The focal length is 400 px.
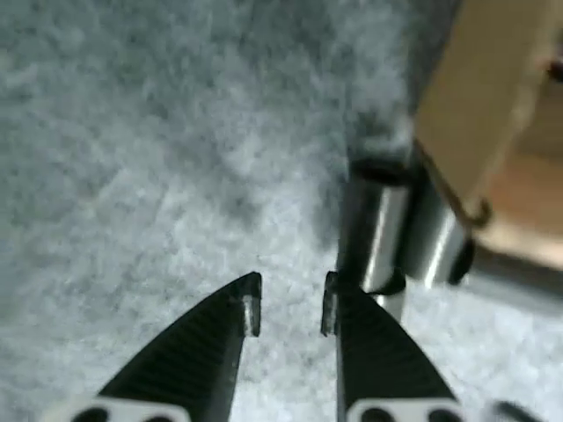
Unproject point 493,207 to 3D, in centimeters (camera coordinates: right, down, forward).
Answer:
(3.5, -0.1, 7.0)

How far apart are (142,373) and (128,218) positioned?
65 mm

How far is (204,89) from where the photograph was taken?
11.5cm

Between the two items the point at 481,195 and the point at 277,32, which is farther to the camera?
the point at 277,32

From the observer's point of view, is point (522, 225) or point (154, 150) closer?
point (522, 225)

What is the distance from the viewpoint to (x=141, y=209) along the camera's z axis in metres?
0.133

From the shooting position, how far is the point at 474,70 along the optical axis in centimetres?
8.1

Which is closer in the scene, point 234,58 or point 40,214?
point 234,58

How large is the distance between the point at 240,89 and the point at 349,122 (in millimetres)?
33

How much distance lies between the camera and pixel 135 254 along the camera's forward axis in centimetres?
14.0

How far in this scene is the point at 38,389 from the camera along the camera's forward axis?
0.578 feet

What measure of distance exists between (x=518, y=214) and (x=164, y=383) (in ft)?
0.245

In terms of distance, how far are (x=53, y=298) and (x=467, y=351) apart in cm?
15.7

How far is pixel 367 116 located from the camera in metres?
0.115

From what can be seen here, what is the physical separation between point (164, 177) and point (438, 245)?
0.086 m

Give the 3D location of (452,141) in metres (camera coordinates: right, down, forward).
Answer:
(0.034, -0.015, 0.084)

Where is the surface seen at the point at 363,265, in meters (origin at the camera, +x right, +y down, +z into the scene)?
(0.021, 0.016, 0.118)

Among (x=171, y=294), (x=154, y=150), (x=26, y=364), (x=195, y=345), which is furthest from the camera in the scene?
(x=26, y=364)

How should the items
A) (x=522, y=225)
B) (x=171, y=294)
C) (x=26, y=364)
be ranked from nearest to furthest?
(x=522, y=225) < (x=171, y=294) < (x=26, y=364)

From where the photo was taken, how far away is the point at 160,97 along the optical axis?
11.7cm

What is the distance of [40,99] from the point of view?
0.391 feet

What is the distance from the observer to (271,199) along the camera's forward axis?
12.8cm
